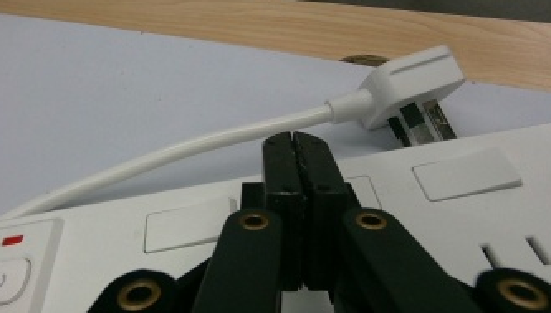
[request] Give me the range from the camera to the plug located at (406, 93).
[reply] 13.5cm.
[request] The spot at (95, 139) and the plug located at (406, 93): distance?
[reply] 14.6cm.
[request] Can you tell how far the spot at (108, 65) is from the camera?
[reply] 21.7cm.
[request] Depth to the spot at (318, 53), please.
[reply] 24.1cm.
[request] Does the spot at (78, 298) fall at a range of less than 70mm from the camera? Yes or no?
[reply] No.
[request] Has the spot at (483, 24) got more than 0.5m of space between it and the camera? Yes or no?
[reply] No.
